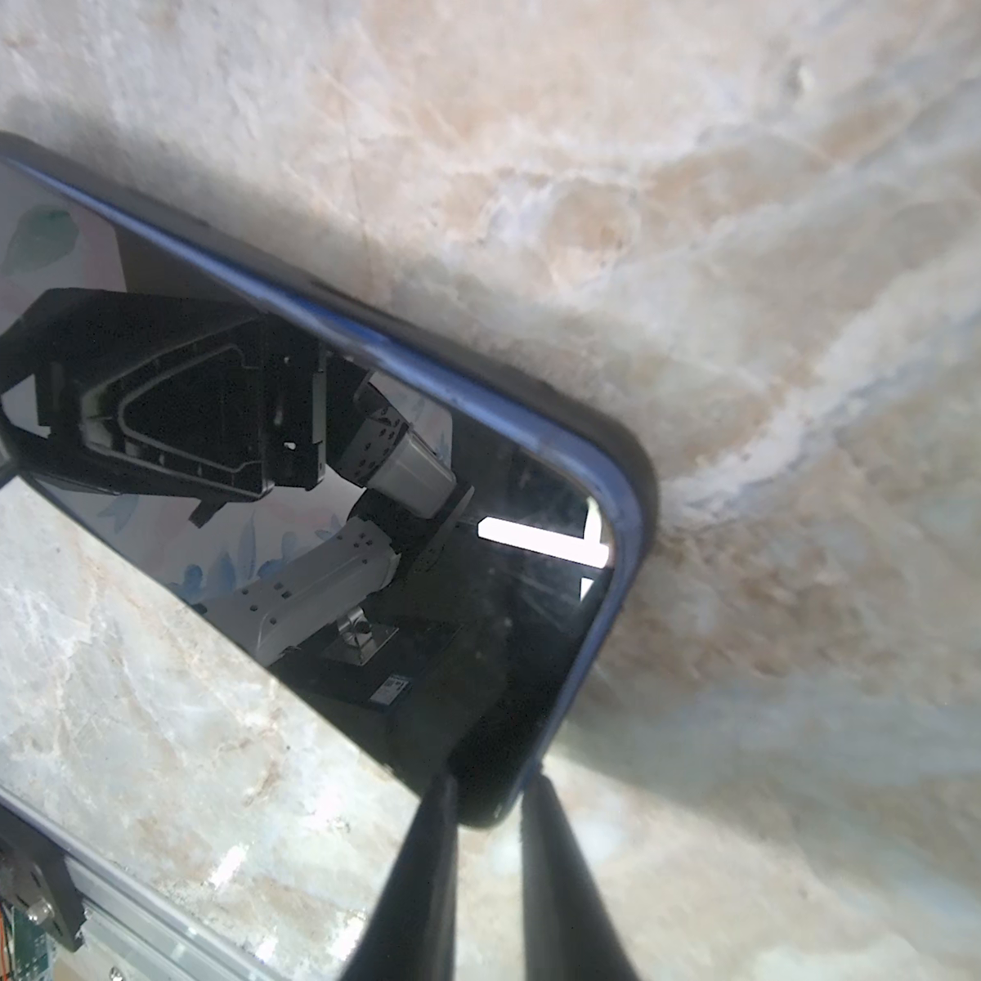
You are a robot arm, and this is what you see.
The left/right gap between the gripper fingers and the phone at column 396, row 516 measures 1.4cm left.
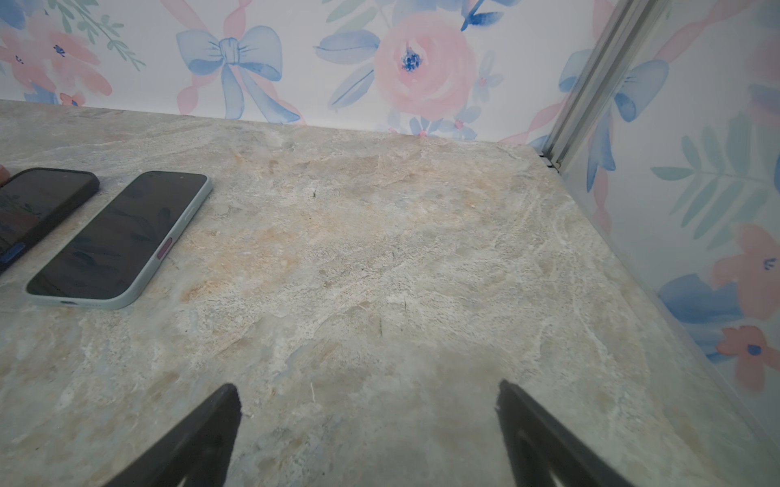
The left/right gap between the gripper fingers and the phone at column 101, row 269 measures 19.9cm left.
